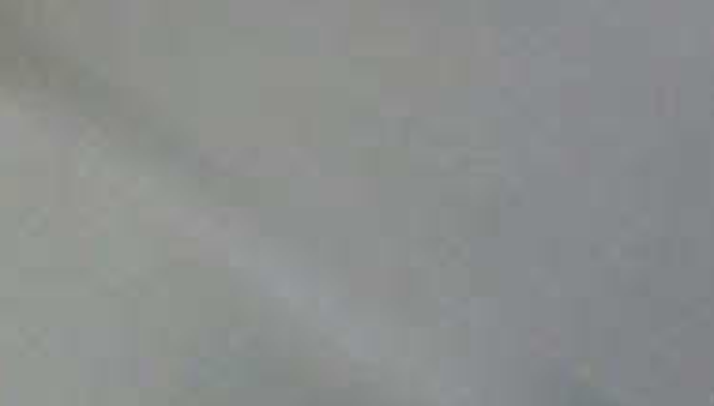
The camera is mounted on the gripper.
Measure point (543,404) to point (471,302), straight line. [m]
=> 0.020
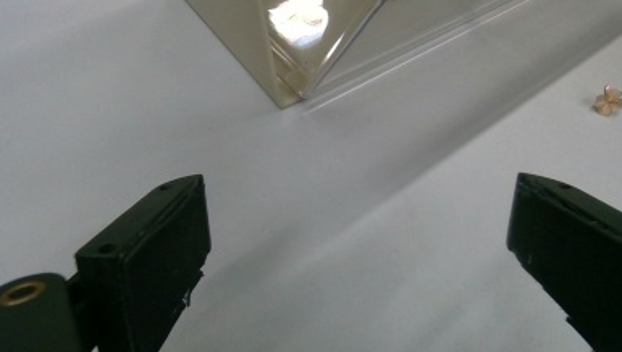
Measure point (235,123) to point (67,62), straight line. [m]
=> 0.097
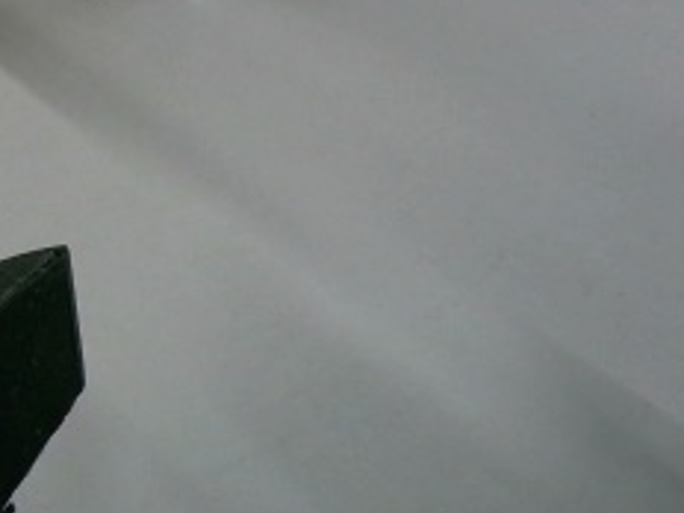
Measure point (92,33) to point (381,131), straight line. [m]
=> 0.095
